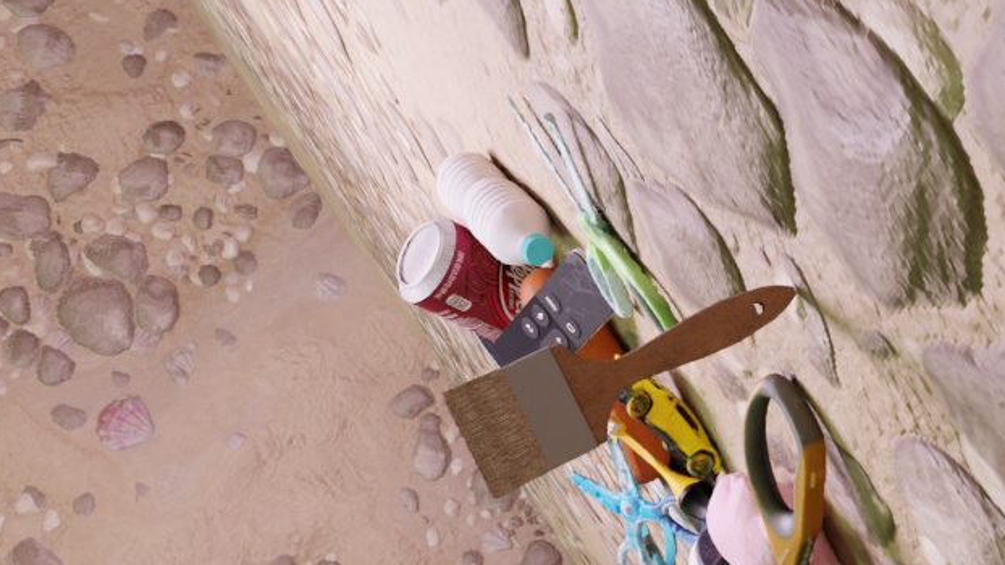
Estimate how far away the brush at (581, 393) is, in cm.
57.6
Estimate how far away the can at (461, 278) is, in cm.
103.8
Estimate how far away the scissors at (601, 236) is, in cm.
82.7
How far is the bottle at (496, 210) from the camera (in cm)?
97.7
